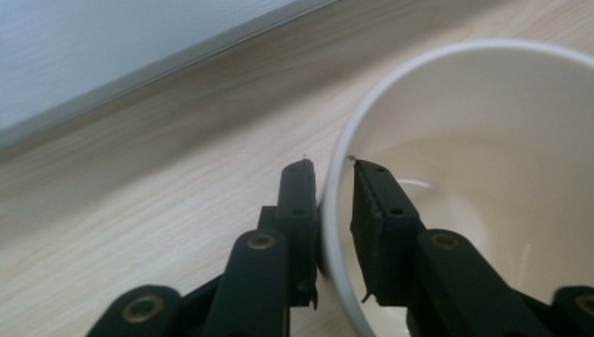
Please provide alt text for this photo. A close view of two dark gripper fingers on either side of the rim of a pale, round container on a light wood-grain surface.
Find the distance between the point at column 500, row 57 and the mug located at column 497, row 183. Answer in mm. A rough figure will do. The Euclidean distance from the point at column 500, row 57 to the mug located at column 497, row 183 measures 78 millimeters.
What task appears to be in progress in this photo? The gripper appears to be grasping or releasing an object by its rim.
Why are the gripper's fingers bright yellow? They are not yellow; they are black.
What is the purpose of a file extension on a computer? A file extension indicates the type of a file, which helps the computer choose a suitable program to open it.
